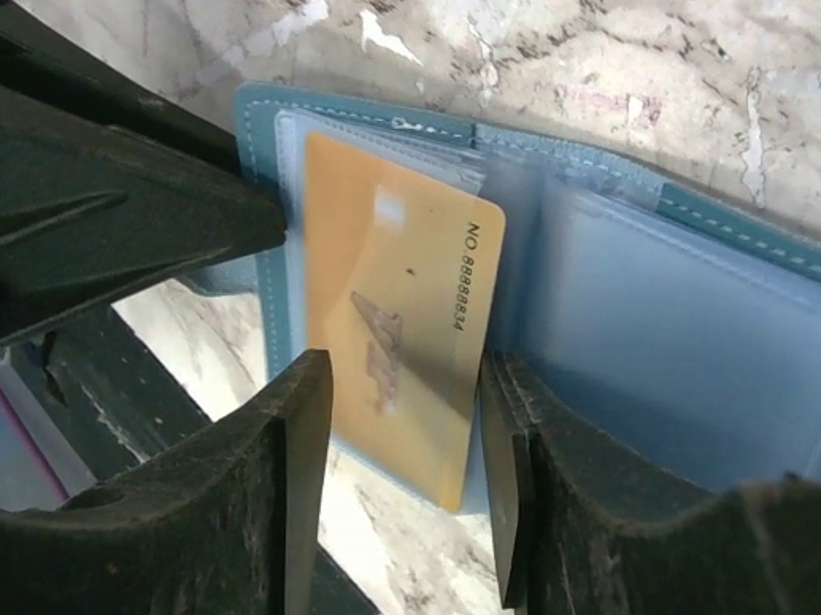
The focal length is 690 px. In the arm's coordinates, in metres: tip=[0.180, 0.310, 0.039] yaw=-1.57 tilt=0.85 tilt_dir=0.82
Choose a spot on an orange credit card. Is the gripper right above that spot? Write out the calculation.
Orange credit card: at (396, 291)
Going straight down, the gripper lands at: (430, 350)
Offset right in the image ~ -0.009 m
Offset up in the image ~ 0.013 m
Image right, in the arm's axes = (cos(yaw), sin(yaw)) = (cos(-1.57), sin(-1.57)) = (0.001, -1.000)
Image up, in the arm's axes = (-sin(yaw), cos(yaw)) = (1.000, 0.001)
Move = offset right * image right + offset up * image up = -0.009 * (0.001, -1.000) + 0.013 * (1.000, 0.001) = (0.013, 0.009) m
Target = tip + move = (0.180, 0.310) + (0.013, 0.009) = (0.193, 0.319) m
Distance to move = sqrt(0.013**2 + 0.009**2) = 0.016 m
Lined up (within 0.02 m)? 0.016 < 0.02, so yes
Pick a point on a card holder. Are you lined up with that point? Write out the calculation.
Card holder: at (713, 353)
Going straight down, the gripper lands at: (430, 350)
Offset right in the image ~ 0.058 m
Offset up in the image ~ 0.014 m
Image right, in the arm's axes = (cos(yaw), sin(yaw)) = (cos(-1.57), sin(-1.57)) = (0.001, -1.000)
Image up, in the arm's axes = (-sin(yaw), cos(yaw)) = (1.000, 0.001)
Move = offset right * image right + offset up * image up = 0.058 * (0.001, -1.000) + 0.014 * (1.000, 0.001) = (0.014, -0.058) m
Target = tip + move = (0.180, 0.310) + (0.014, -0.058) = (0.194, 0.252) m
Distance to move = sqrt(0.014**2 + (-0.058)**2) = 0.060 m
Lined up (within 0.02 m)? 0.060 >= 0.02, so no
